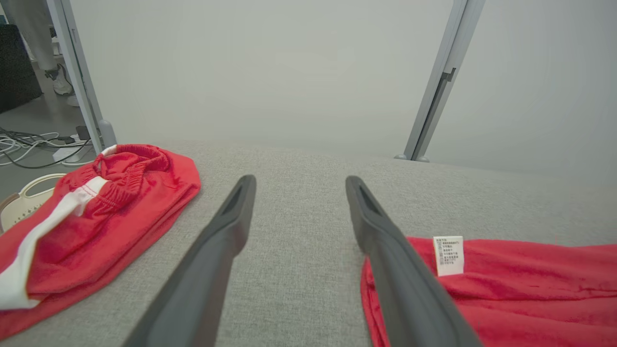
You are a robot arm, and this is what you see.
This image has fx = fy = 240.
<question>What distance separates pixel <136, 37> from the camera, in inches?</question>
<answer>24.3 inches</answer>
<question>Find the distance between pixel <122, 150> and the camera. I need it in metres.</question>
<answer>0.311 metres</answer>
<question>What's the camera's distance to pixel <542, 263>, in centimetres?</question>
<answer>20.6 centimetres</answer>
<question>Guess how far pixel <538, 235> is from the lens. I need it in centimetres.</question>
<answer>26.4 centimetres</answer>
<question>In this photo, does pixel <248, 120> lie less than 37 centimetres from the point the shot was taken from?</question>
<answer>No</answer>
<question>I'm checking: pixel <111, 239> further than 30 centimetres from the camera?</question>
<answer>No</answer>
